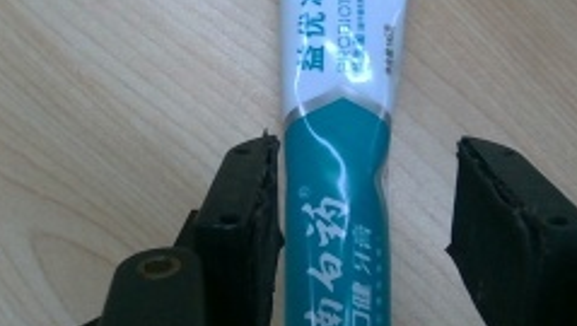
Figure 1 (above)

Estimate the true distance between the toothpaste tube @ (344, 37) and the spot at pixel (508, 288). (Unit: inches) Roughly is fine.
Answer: 4
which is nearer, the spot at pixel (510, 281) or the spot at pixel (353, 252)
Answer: spot at pixel (510, 281)
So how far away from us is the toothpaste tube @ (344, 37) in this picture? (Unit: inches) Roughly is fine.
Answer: 6
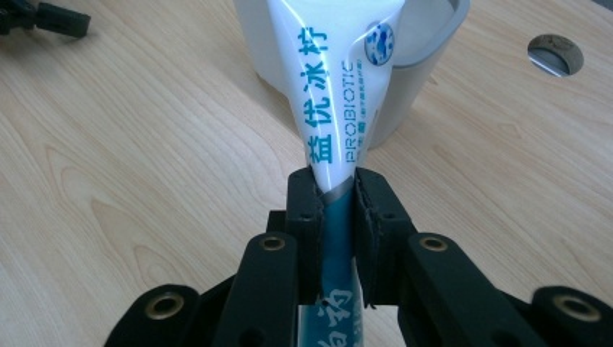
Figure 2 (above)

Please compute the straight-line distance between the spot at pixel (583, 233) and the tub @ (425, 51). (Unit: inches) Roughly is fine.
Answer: 8
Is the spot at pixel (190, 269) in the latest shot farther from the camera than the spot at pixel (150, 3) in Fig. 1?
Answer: yes
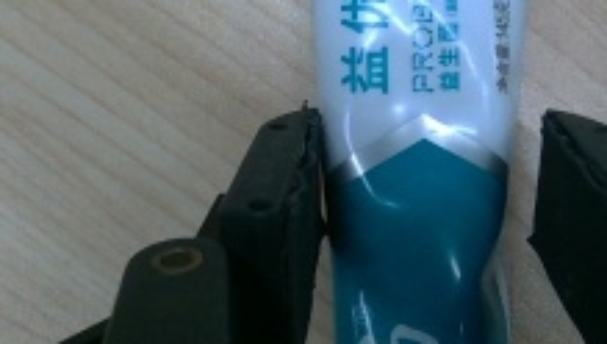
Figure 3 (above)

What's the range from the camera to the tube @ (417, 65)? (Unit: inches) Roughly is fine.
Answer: 4
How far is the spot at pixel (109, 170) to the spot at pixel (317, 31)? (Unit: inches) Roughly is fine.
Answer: 2
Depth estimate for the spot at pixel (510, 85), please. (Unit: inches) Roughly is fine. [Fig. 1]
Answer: 7
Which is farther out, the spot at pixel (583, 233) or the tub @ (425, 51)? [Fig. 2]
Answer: spot at pixel (583, 233)
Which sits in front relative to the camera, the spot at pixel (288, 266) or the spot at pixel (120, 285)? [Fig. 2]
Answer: spot at pixel (288, 266)
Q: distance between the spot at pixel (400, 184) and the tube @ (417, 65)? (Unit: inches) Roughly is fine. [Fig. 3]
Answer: 1
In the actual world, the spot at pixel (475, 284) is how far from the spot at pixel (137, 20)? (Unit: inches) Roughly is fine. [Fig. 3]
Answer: 3
